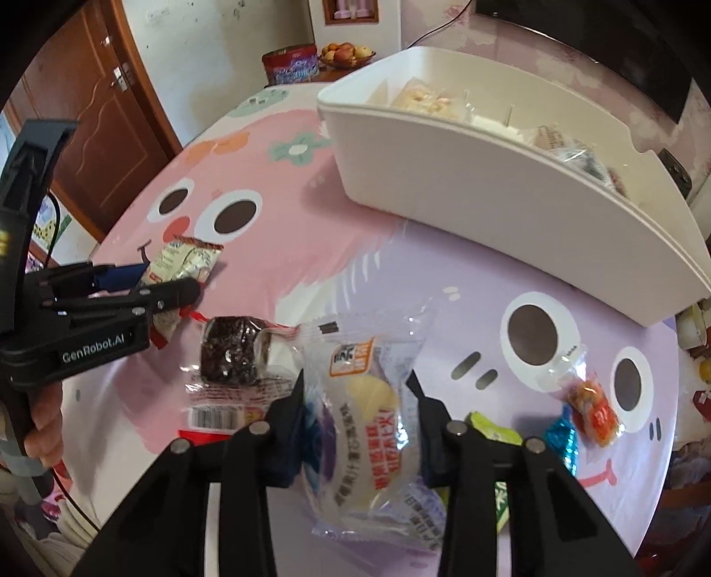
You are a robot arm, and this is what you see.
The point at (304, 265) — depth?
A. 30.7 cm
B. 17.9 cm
B. 17.9 cm
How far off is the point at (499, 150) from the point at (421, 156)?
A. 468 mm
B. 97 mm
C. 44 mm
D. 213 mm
C. 44 mm
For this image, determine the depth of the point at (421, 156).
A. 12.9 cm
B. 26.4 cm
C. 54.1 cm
A. 12.9 cm
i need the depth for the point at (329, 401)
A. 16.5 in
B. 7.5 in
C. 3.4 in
C. 3.4 in
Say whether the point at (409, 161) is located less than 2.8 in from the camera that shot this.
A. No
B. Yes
A. No
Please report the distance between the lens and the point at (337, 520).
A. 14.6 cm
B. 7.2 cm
B. 7.2 cm
